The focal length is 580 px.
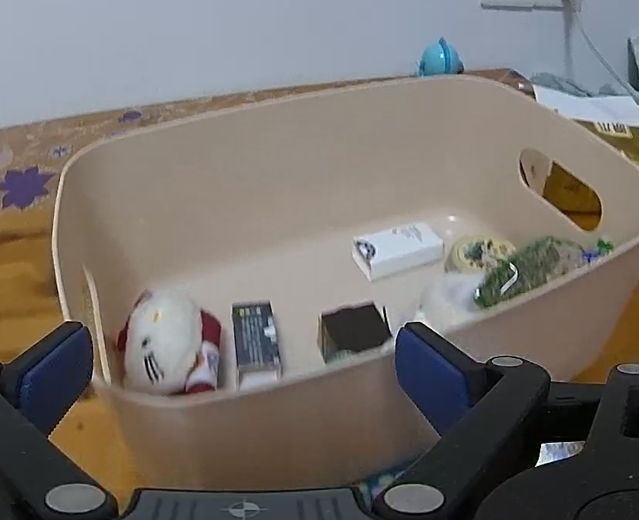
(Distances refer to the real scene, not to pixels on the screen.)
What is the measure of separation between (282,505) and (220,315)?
30.2 centimetres

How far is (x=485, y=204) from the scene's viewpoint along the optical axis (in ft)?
1.367

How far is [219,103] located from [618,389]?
1.967 feet

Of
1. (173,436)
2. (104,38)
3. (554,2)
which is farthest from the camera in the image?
(554,2)

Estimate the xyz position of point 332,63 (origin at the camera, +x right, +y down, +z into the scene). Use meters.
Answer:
(0.019, -0.235, 0.665)

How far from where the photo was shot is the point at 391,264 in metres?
0.394

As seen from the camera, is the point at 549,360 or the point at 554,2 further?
the point at 554,2

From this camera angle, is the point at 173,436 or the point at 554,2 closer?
the point at 173,436

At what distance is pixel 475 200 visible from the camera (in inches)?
16.62

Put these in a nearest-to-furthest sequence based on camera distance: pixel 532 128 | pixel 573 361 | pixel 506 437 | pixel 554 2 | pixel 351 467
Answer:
pixel 506 437 → pixel 351 467 → pixel 573 361 → pixel 532 128 → pixel 554 2

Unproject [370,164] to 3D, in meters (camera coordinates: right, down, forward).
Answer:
(0.036, -0.065, 0.396)

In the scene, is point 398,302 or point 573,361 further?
point 398,302

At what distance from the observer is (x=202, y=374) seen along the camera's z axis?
284 millimetres

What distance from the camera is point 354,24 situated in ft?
2.105

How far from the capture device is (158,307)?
302 mm

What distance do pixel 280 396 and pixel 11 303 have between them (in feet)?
0.911

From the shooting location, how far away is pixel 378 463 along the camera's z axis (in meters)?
0.240

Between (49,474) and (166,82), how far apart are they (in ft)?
2.031

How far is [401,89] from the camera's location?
37.4 centimetres

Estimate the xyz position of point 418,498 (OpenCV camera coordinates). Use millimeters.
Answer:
(13, 29, 66)

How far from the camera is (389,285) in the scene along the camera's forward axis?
386 millimetres

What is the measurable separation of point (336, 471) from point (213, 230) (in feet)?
0.631

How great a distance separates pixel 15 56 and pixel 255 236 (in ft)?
1.285
